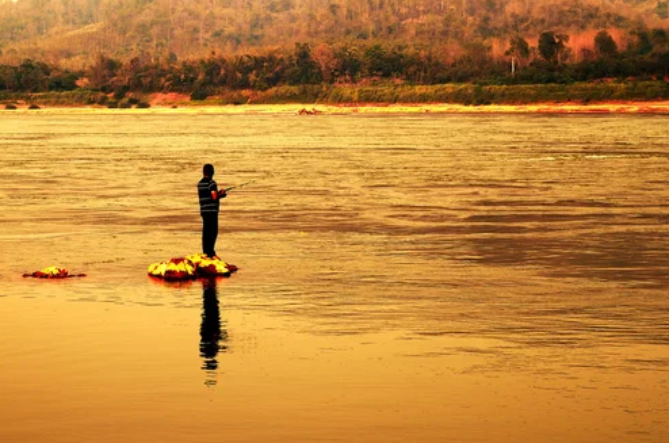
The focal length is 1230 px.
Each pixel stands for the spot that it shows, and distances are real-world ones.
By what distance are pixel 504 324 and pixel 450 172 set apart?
3219 cm

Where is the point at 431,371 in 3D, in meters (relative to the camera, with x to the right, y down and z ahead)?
(1.06, 1.65, 13.48)

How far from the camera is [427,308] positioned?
17609mm

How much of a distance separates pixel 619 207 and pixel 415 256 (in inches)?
455

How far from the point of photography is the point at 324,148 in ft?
228

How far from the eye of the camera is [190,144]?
252 ft

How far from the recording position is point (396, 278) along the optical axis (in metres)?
20.6

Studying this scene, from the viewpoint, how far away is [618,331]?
1572cm

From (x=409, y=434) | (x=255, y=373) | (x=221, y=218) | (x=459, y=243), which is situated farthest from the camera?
(x=221, y=218)

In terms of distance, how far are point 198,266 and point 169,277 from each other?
704 millimetres

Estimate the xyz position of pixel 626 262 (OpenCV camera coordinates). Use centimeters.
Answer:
(535, 74, 2246)

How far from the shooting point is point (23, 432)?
11.1m

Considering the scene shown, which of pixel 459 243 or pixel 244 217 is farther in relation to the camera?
pixel 244 217

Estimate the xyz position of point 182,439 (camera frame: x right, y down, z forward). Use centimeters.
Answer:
(-134, 192, 1081)

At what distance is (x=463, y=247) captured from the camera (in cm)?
2507

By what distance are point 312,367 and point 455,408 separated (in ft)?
7.45

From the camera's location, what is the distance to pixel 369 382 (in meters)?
12.9

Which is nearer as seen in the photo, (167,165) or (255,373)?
(255,373)

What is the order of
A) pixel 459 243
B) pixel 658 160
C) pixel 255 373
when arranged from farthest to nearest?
pixel 658 160
pixel 459 243
pixel 255 373

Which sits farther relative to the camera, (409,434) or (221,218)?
(221,218)

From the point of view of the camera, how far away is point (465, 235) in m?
27.4

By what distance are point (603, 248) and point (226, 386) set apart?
13353 mm

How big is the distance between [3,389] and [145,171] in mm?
39035
